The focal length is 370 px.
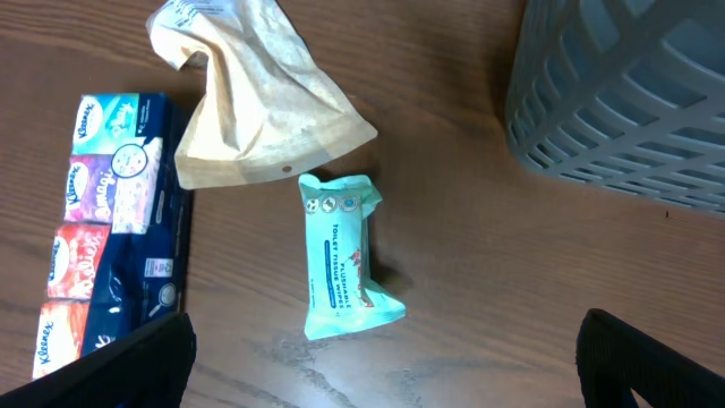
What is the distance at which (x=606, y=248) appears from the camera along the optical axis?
0.986 ft

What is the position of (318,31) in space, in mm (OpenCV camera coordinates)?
(-43, -163, 345)

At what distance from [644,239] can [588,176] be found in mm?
88

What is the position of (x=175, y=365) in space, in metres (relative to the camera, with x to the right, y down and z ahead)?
(-0.044, 0.038, 0.085)

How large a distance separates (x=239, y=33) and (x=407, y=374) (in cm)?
31.4

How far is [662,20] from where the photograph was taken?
0.348 ft

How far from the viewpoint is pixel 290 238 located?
12.48 inches

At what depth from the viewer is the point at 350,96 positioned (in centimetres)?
33.3

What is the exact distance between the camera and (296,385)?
29.9 centimetres

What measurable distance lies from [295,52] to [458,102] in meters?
0.154

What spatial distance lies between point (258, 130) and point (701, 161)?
0.276 metres

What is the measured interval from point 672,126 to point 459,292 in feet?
0.638

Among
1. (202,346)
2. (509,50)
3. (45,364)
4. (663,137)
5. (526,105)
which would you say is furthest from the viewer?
(509,50)

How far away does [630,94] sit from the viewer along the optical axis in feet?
0.457

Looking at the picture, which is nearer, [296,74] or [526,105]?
[526,105]

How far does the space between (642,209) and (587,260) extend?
6.4cm

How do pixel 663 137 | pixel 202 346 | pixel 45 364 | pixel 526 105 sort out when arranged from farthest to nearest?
1. pixel 202 346
2. pixel 45 364
3. pixel 526 105
4. pixel 663 137

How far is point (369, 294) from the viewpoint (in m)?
0.261

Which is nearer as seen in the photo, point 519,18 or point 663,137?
point 663,137

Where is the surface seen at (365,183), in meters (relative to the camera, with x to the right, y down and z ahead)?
(0.001, -0.016, 0.282)

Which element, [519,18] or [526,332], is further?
[519,18]

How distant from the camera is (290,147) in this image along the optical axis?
305 mm

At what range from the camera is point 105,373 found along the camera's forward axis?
6.4cm
